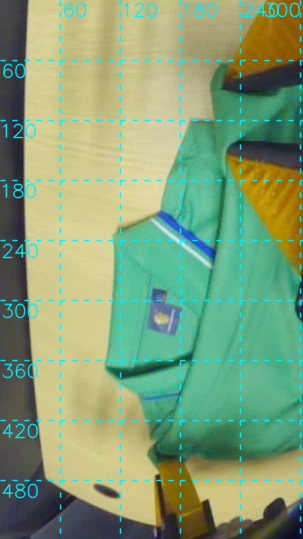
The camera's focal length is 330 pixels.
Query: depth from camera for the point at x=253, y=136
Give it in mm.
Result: 138
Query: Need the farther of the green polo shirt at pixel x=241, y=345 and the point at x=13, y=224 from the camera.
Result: point at x=13, y=224
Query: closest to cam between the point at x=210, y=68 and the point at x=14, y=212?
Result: point at x=210, y=68
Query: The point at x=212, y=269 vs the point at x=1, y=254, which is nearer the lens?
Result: point at x=212, y=269
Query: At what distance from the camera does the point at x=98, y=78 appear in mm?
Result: 203
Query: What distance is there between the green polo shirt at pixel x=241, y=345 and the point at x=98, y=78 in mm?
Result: 242
